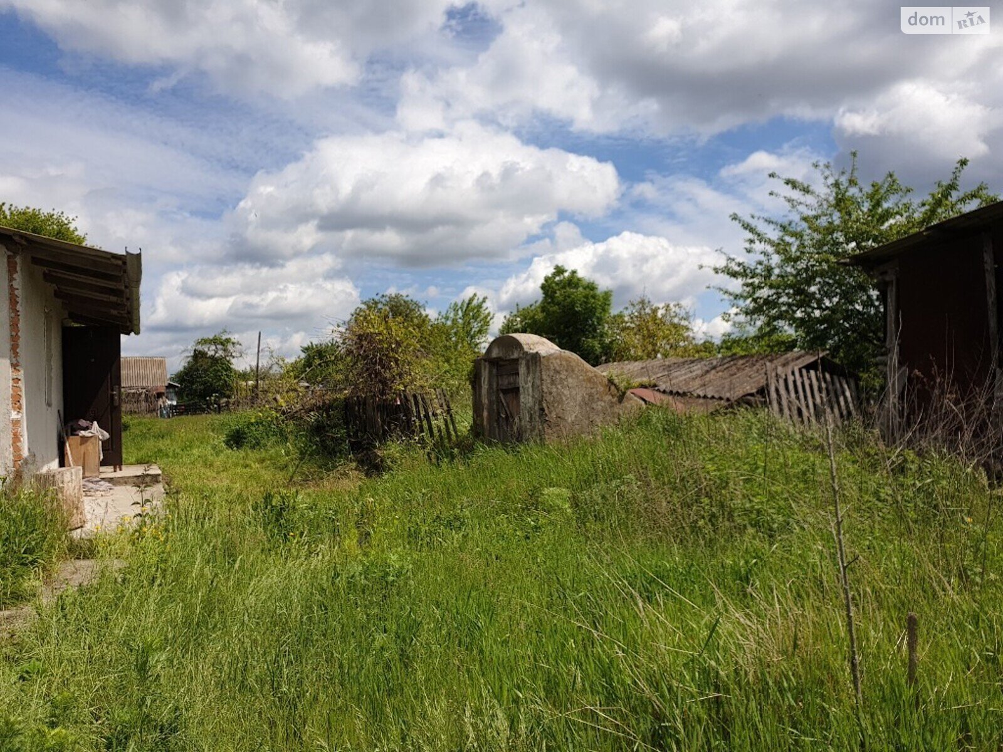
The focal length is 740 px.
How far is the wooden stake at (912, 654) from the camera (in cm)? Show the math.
Endpoints: (912, 612), (912, 685)
Actual size ≈ 24.0 cm
Size in pixels = 685 - 612 = 73 px
Distance from the camera = focal length · actual size / size in pixels = 740 · 24.0 / 73 = 243.3 cm
